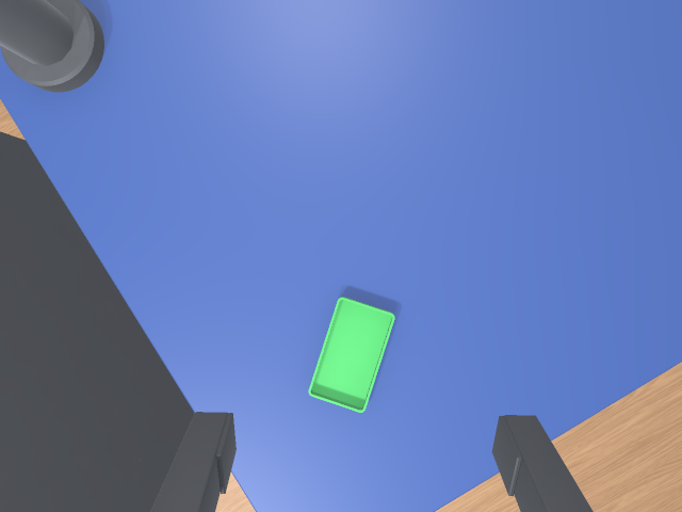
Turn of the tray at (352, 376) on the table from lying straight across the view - 72 deg
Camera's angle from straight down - 3 deg
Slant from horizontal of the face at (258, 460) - 0 deg
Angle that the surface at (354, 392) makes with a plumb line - 90 deg
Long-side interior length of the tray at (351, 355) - 9 centimeters
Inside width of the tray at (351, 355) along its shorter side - 5 centimeters
